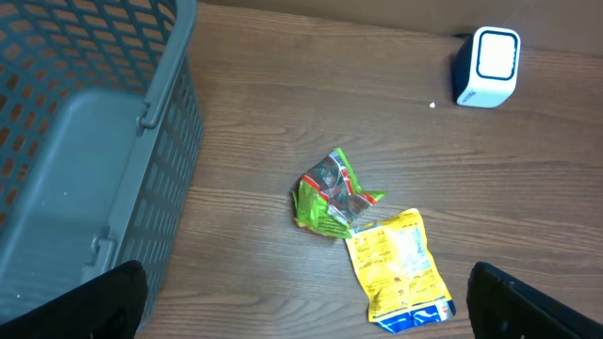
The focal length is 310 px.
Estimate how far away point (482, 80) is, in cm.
54.4
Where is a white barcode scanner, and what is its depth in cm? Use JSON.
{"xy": [484, 75], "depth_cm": 54.5}
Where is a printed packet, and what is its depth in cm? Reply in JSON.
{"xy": [400, 281], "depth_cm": 47.8}
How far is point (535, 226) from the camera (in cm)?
54.2
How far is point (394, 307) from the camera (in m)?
0.464
